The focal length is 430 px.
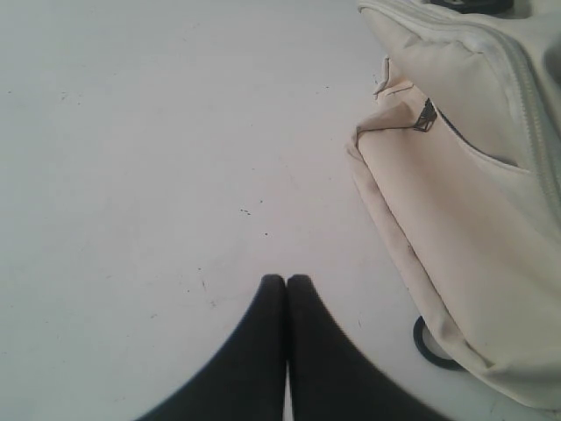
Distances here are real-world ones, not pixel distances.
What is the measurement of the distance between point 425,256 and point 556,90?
0.13 metres

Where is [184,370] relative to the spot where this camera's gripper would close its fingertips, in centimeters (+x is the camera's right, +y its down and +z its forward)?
(-5.2, 6.5, 11.4)

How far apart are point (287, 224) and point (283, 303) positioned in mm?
215

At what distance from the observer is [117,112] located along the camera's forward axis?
423 mm

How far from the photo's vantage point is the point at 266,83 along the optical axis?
467mm

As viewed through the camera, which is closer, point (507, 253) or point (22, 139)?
point (507, 253)

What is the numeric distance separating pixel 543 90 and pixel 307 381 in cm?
14.4

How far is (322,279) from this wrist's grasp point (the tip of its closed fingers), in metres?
0.16

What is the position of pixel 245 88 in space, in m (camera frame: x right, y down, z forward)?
(-0.035, -0.110, 0.460)

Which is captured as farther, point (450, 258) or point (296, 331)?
point (450, 258)

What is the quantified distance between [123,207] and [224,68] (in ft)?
0.76

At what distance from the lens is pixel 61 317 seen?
0.26m

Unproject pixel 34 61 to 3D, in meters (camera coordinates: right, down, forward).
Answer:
(-0.281, -0.149, 0.502)

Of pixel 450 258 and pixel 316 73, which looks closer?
pixel 450 258

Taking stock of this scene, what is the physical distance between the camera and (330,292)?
26.9cm

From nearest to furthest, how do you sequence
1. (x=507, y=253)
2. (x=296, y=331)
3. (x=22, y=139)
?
(x=296, y=331) → (x=507, y=253) → (x=22, y=139)

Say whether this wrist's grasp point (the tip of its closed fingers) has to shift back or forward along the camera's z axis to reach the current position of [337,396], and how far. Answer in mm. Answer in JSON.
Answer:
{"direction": "back", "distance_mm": 55}

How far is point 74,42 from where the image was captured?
0.54 m

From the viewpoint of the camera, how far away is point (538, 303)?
22.2 cm

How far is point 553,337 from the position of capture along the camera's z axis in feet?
0.67

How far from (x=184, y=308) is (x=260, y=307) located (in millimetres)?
179

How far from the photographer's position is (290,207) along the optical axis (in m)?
0.33

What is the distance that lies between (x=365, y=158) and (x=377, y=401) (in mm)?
286

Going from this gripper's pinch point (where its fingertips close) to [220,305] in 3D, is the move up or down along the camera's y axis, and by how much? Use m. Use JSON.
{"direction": "down", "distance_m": 0.038}

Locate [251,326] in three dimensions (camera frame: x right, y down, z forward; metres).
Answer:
(-0.006, 0.027, 0.088)

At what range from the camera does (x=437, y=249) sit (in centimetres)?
26.1

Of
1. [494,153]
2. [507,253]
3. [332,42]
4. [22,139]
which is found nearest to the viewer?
[494,153]
